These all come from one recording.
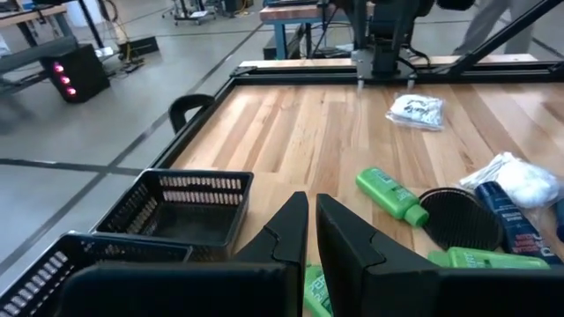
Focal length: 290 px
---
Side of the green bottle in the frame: right.
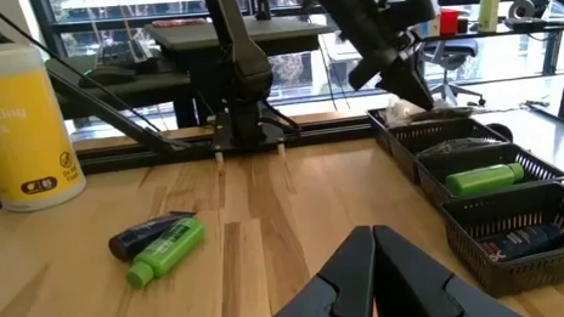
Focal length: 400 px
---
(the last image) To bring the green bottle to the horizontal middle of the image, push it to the right.
